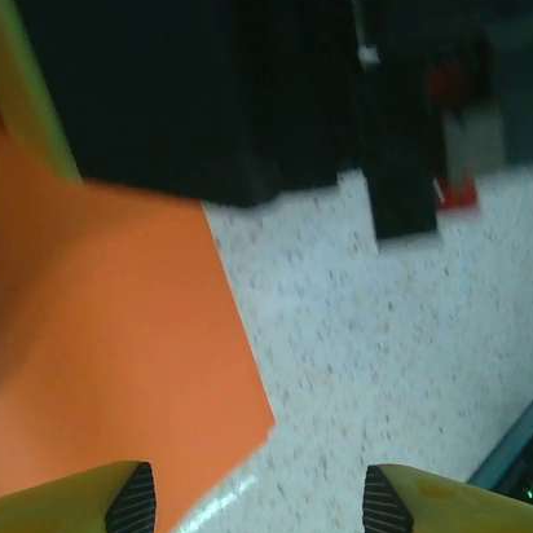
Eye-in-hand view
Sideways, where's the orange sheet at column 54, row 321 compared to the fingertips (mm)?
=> 54 mm left
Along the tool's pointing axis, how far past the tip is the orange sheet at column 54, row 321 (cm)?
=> 4.7 cm
